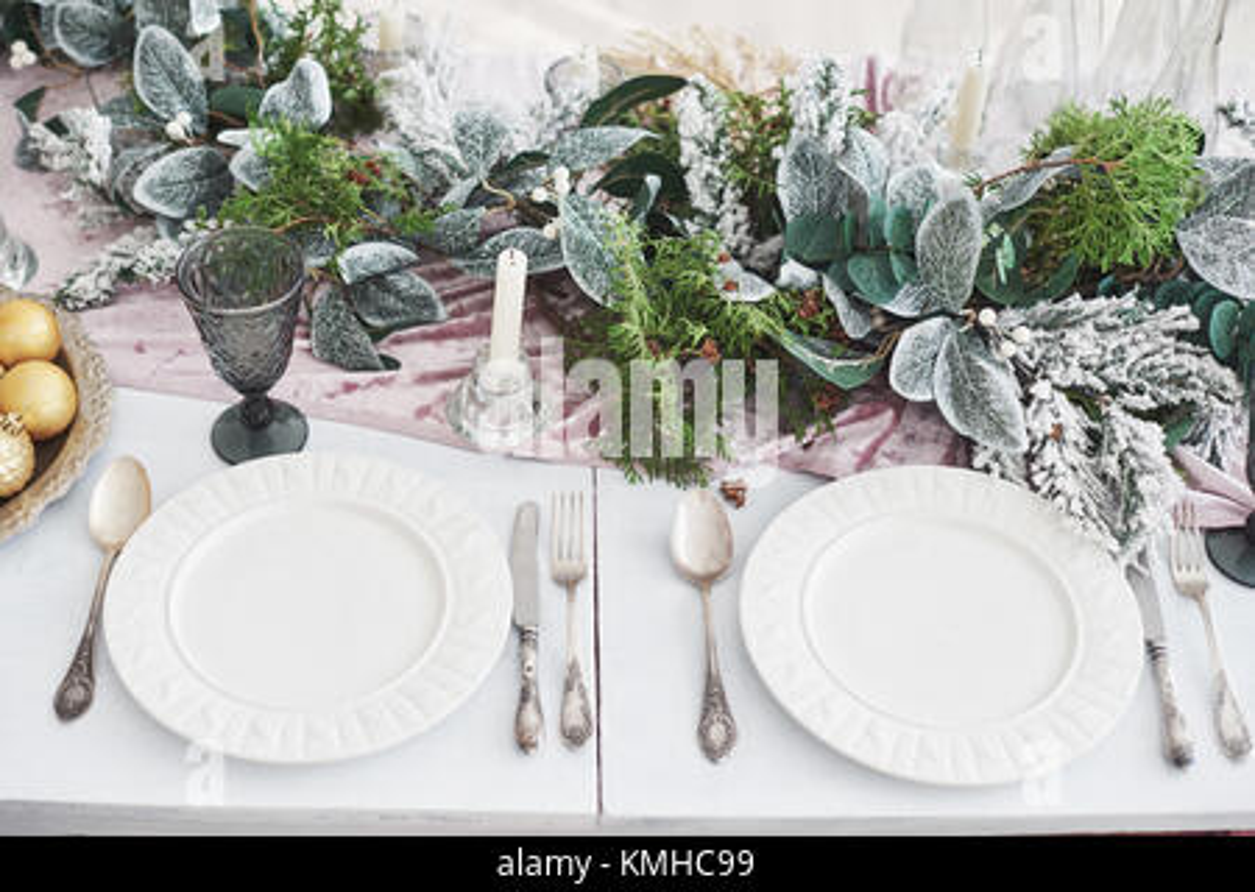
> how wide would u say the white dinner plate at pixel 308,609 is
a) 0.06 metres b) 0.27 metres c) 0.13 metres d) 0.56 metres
b
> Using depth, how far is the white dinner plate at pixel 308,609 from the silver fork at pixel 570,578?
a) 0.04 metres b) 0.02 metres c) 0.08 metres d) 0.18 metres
d
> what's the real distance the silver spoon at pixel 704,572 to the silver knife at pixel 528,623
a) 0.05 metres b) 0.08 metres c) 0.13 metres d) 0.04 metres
c
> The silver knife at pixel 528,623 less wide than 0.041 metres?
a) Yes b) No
a
